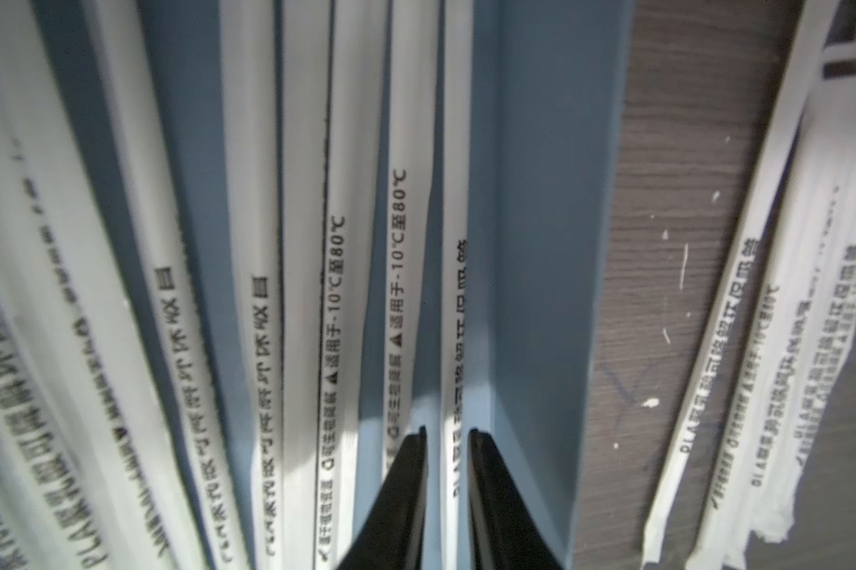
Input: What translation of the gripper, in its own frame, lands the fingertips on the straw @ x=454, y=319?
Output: right 0.004 m, up 0.031 m, forward 0.020 m
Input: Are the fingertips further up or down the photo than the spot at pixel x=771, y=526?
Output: up
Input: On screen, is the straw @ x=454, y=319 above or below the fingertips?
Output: above
